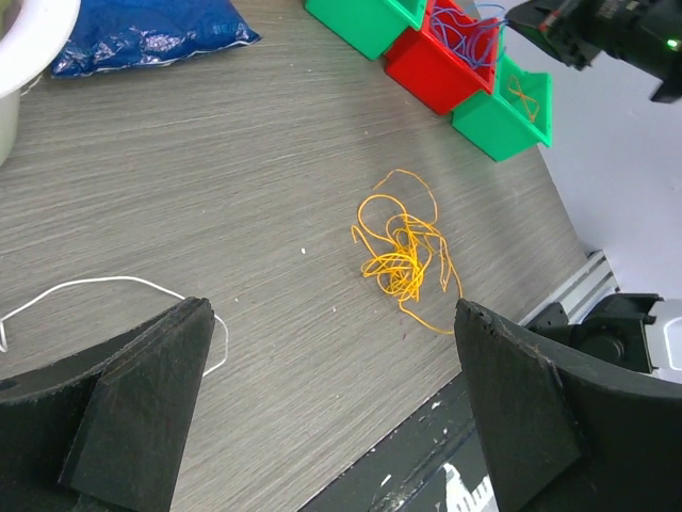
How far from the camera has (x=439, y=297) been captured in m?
0.477

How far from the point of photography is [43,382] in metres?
0.074

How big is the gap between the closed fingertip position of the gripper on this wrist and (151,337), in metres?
0.064

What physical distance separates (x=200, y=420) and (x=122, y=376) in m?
0.245

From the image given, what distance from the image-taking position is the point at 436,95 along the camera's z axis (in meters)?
0.533

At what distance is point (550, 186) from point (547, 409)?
695 millimetres

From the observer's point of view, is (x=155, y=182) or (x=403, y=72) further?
(x=403, y=72)

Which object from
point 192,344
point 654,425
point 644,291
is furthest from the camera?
point 644,291

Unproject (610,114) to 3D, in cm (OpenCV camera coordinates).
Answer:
(42.2, -22.6, 65.1)

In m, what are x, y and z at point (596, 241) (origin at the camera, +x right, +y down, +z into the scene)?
(0.453, -0.030, 0.739)

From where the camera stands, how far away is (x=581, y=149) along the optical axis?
69.4 centimetres

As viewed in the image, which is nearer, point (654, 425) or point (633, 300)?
point (654, 425)

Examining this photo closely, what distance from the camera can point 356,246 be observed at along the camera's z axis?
1.404ft

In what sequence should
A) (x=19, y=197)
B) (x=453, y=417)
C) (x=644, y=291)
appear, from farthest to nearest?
(x=644, y=291), (x=453, y=417), (x=19, y=197)

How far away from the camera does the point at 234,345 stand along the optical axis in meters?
0.334

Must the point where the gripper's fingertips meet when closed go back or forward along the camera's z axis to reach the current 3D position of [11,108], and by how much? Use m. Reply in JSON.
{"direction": "forward", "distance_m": 0.073}

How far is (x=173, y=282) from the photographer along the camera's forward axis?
0.319 metres

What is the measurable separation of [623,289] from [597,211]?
15.1 cm

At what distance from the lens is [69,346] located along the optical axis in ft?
0.892

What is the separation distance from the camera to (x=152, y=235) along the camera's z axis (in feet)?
1.046

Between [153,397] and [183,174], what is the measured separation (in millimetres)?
277

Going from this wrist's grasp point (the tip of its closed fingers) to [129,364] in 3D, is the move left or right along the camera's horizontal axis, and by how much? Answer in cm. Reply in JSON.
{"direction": "left", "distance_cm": 4.3}

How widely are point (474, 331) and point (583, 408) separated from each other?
0.056 meters

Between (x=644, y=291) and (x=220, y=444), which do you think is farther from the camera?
(x=644, y=291)

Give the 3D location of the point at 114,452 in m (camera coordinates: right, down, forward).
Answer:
(-0.046, 0.039, 0.084)

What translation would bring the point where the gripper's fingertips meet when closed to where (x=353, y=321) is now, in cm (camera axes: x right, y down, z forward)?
(1.4, 4.2, 25.3)

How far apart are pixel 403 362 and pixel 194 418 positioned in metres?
0.209
